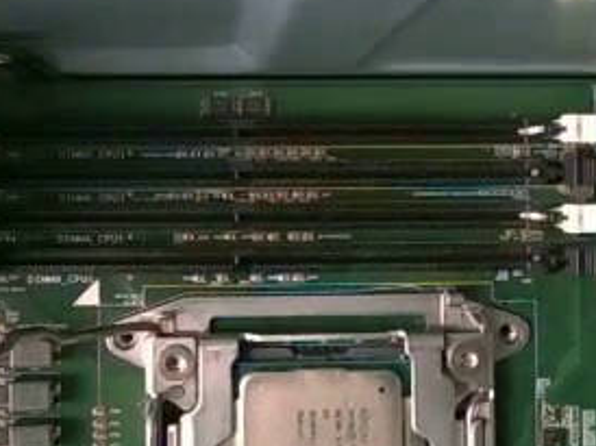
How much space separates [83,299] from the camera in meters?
0.21

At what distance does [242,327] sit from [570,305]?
0.268 ft

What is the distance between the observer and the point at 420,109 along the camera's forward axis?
0.21m

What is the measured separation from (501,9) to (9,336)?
139 millimetres

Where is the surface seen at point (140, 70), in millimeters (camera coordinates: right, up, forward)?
(-39, 37, 208)

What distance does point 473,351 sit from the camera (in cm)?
21.1

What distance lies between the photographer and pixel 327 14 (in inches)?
5.34

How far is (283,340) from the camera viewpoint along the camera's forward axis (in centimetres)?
21.2

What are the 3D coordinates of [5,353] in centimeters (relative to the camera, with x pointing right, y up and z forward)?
(-7.1, -3.1, 20.8)

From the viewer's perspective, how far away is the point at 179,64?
20.3cm

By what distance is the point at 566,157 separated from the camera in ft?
0.67

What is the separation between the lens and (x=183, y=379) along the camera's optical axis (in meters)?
0.21

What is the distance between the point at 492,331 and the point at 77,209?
0.11 m

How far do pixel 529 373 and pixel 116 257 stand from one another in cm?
10.6

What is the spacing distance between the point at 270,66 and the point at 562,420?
0.373ft

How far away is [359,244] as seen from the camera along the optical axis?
213 millimetres

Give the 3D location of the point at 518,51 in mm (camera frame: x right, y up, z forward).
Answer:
(47, 37, 183)

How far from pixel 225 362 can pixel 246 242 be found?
2.9cm
